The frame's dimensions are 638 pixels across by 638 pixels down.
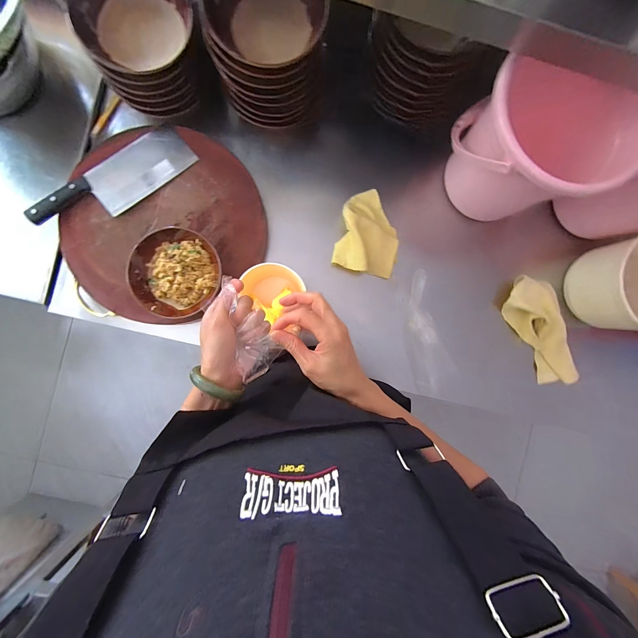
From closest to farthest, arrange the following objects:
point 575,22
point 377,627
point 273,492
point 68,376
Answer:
point 377,627 < point 273,492 < point 575,22 < point 68,376

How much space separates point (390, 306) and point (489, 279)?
13.89 inches

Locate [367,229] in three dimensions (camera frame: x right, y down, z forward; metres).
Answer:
(0.099, -0.183, 0.557)

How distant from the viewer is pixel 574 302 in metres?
0.630

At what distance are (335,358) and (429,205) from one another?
0.546m

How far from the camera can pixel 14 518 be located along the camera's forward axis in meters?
1.082

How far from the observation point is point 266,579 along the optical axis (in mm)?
140

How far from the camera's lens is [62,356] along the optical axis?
1.403 m

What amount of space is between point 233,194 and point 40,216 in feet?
1.188

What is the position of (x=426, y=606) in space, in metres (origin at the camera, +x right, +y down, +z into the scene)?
(0.051, 0.136, 0.129)

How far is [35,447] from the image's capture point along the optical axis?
147.2cm

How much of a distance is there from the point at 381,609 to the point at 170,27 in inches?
30.70

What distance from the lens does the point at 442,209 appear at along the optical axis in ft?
2.154

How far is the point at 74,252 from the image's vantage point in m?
0.532

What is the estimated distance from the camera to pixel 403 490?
184 mm

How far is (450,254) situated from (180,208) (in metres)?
0.676

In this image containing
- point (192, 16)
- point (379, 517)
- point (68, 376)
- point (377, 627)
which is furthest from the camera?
point (68, 376)

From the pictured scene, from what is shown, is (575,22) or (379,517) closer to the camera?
(379,517)

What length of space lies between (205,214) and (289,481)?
52.4 centimetres

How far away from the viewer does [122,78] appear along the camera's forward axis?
46.4 cm

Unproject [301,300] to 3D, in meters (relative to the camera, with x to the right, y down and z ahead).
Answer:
(-0.021, -0.022, 0.324)

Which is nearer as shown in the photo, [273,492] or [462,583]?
[462,583]

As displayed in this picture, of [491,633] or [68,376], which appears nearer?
[491,633]
